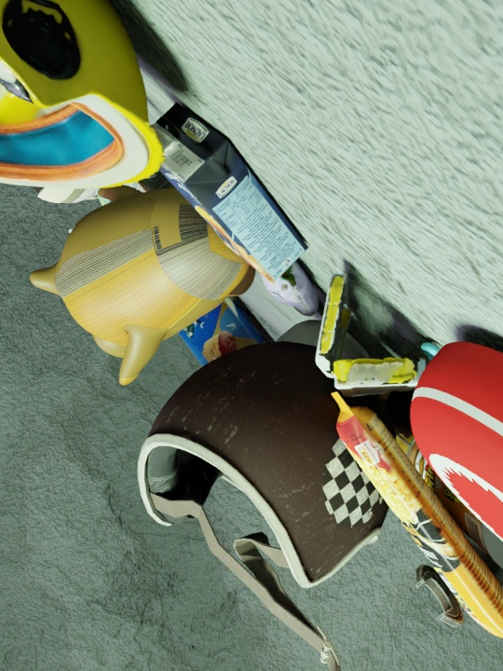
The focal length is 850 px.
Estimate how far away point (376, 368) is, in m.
0.597
